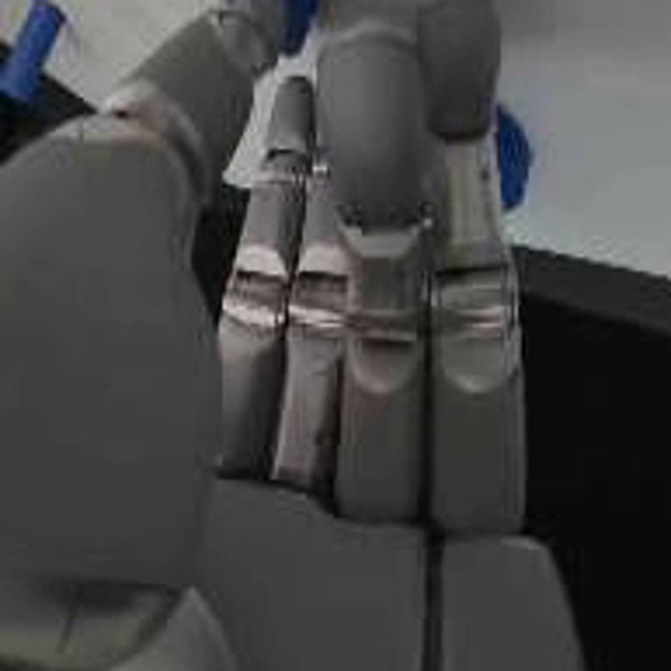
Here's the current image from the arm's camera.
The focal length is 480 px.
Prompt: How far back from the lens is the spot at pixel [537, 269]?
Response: 10.1 in

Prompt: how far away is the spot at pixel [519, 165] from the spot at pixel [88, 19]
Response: 6.6 in

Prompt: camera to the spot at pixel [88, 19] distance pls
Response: 5.9 in

